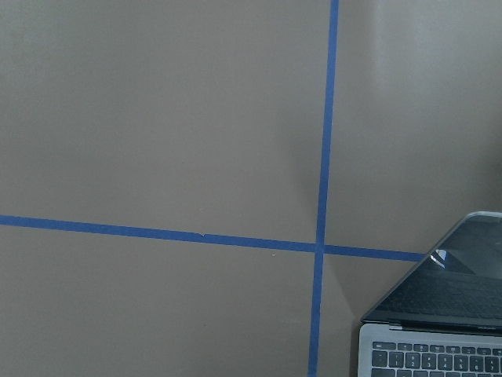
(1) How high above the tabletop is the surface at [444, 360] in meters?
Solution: 0.019 m
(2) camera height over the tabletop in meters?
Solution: 0.401 m
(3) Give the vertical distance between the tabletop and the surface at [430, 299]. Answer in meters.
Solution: 0.033 m
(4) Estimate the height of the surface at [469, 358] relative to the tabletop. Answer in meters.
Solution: 0.018 m
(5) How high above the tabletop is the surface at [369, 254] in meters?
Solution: 0.000 m
